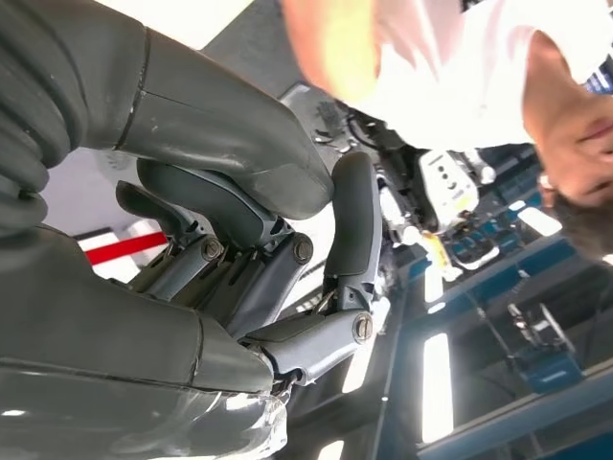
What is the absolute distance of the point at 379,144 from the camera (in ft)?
6.837

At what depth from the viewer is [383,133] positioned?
2067mm

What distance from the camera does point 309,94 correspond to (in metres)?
3.584

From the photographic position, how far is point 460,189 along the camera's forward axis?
6.571ft
